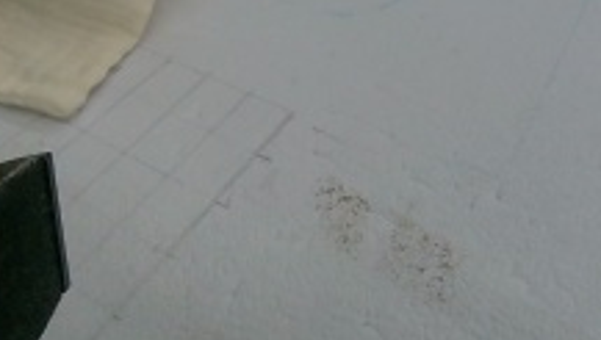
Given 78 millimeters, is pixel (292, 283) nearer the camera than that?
Nope.
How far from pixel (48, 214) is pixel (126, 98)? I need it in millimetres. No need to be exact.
142 millimeters.
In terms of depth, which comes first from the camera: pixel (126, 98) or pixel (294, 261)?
Pixel (294, 261).
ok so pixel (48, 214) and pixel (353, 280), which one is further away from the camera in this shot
Pixel (353, 280).
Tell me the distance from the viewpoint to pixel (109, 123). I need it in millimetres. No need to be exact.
217 millimeters.
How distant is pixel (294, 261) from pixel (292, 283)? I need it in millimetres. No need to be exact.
7 millimeters.
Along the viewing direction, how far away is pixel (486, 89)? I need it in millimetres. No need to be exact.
232 millimeters.
